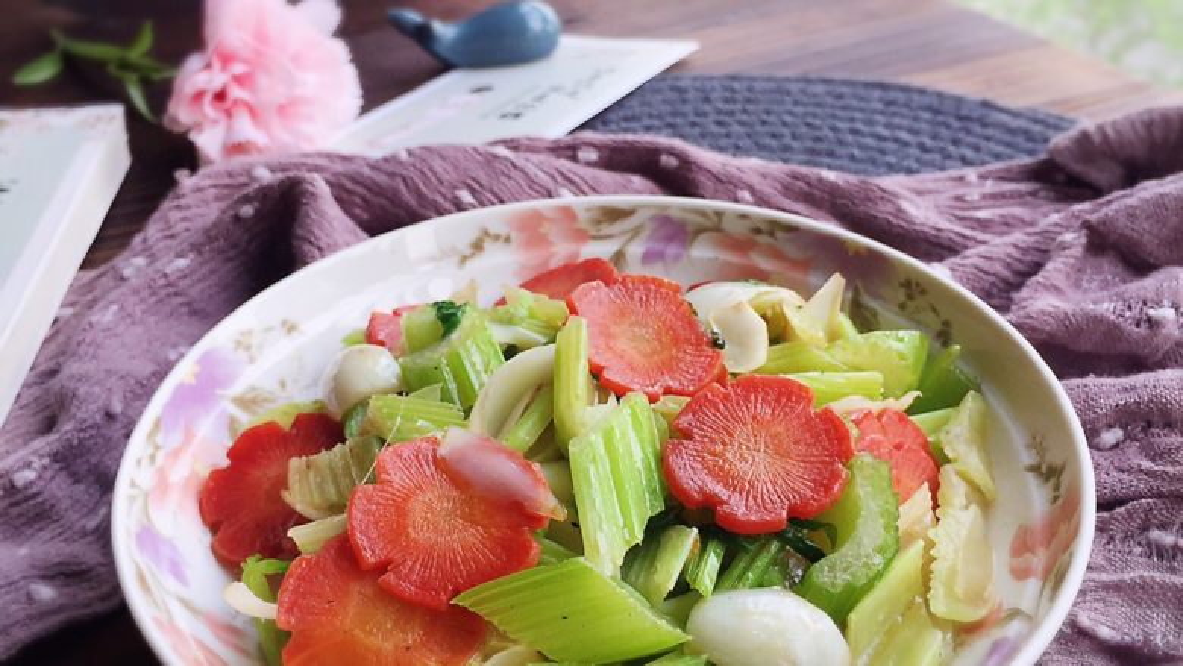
Question: What's the 3D distance the white paper card @ (514, 96) to the surface at (1076, 468)?
A. 215mm B. 321mm C. 144mm
Answer: B

Question: For this image, is the camera closer to the woven placemat or not, when compared with the white lily bulb petal @ (498, 472)?
A. Yes B. No
Answer: B

Question: So how far away from us is the flower-shaped carrot slice @ (443, 524) in this picture?
A. 209mm B. 417mm
Answer: B

Question: If I'm looking through this camera, how far away is the white paper card @ (514, 96)?
A. 345mm B. 689mm
Answer: B

Question: Please tell me the depth of the surface at (267, 437) as seen from the camera.
A. 243mm B. 459mm
Answer: B

